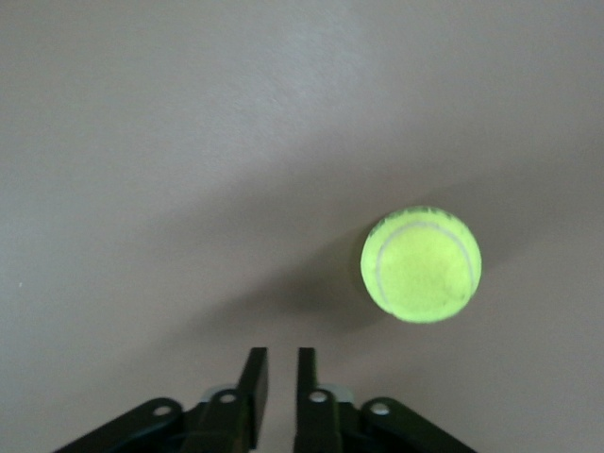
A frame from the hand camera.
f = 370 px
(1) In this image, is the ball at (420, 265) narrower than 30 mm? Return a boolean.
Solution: false
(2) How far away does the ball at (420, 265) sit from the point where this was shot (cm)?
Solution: 18.3 cm
